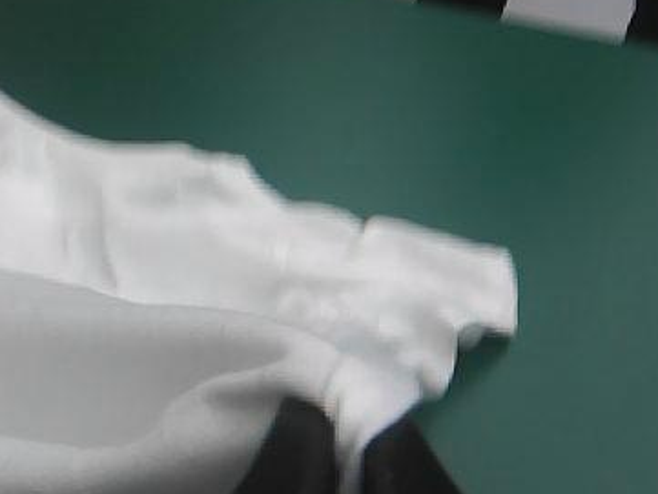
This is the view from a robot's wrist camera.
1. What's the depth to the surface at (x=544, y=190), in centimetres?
about 57.6 cm
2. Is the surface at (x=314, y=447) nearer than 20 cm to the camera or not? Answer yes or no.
yes
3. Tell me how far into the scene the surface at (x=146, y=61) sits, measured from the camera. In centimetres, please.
about 60.7 cm
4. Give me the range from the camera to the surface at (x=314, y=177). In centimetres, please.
about 56.6 cm
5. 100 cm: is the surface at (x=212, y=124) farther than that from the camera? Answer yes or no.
no
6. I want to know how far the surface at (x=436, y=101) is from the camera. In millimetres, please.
about 612 mm
